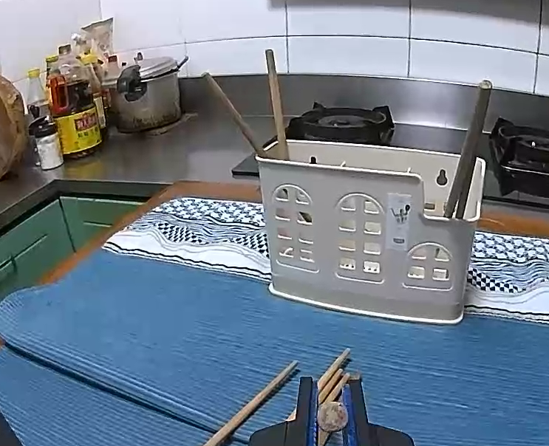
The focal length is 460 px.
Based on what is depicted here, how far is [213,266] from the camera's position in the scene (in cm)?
51.1

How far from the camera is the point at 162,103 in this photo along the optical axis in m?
1.207

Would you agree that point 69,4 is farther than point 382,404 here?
Yes

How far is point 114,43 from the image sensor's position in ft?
4.489

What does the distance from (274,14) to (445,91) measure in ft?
1.637

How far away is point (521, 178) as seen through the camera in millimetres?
767

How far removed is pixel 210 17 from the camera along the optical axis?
47.95 inches

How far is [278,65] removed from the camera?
1.216 meters

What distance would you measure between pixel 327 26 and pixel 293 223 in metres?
0.890

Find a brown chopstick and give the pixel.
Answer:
(331, 416)

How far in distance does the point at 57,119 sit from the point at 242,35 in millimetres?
548

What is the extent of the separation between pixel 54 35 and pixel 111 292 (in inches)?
42.01

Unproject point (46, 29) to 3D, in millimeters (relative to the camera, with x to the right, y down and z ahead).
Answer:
(-681, -586, 1139)

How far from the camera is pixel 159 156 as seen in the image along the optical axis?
1004 millimetres

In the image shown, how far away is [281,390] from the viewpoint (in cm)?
33.7

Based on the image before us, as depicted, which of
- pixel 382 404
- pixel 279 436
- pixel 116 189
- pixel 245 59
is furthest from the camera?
pixel 245 59

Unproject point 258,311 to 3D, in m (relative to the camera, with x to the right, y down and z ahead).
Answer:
(-0.016, 0.084, 0.432)

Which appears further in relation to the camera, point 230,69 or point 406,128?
point 230,69
